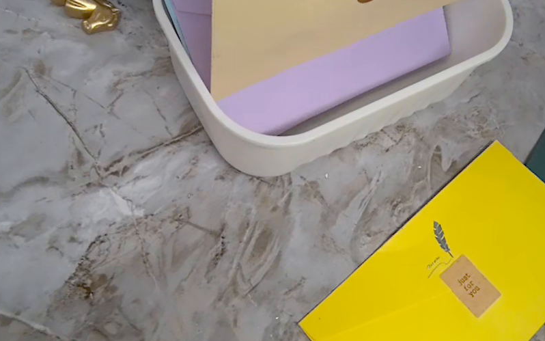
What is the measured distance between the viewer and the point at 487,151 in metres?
0.38

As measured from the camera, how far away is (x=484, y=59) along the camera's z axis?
0.34 metres

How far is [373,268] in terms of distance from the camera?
31.9 cm

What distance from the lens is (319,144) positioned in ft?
1.03

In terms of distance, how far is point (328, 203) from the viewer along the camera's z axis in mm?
337

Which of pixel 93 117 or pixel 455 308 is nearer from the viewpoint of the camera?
pixel 455 308

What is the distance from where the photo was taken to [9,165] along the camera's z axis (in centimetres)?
31.0

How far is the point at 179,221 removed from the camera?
0.31 m

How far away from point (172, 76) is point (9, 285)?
182mm

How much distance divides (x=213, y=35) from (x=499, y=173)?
249 millimetres

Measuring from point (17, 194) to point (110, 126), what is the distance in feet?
0.25

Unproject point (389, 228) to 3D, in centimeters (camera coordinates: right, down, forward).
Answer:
(8.5, 4.2, 33.8)

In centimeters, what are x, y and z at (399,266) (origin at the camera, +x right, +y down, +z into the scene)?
(8.9, 6.5, 32.3)

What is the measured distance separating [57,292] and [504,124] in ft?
1.20

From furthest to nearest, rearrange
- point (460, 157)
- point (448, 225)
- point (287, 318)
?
point (460, 157) → point (448, 225) → point (287, 318)

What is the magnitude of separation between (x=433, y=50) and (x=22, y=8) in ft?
1.09

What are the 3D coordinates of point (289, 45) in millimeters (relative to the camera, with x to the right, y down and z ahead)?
(9, -70, 297)

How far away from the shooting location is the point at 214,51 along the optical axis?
26.9cm

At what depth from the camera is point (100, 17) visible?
36.6cm

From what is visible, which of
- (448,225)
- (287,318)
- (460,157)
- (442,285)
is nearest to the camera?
(287,318)

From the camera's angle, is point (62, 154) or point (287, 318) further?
point (62, 154)

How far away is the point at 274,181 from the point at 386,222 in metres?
0.09
